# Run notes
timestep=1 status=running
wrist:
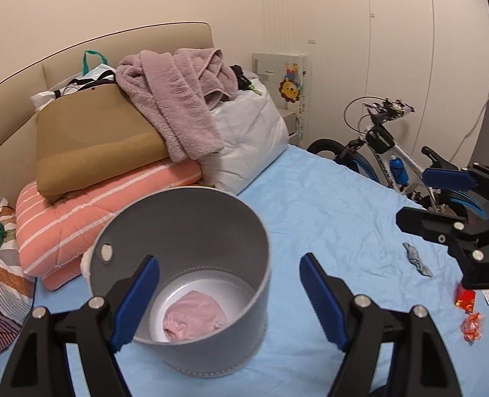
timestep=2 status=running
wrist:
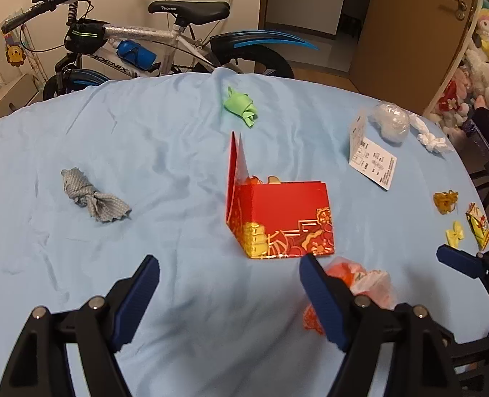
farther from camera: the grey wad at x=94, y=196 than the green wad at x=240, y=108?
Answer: No.
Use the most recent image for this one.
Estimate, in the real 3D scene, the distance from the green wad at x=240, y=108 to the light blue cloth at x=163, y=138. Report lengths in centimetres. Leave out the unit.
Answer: 11.7
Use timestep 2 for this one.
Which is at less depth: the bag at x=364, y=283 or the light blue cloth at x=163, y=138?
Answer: bag
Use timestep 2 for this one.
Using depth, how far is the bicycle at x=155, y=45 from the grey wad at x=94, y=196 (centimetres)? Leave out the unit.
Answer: 65.8
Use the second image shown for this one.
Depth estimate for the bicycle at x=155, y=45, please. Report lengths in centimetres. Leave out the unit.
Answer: 58.5
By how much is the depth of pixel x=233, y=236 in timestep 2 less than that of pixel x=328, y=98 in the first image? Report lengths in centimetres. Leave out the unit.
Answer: 108.9
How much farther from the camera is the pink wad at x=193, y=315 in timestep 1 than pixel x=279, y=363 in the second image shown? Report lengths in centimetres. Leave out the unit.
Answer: 22.8
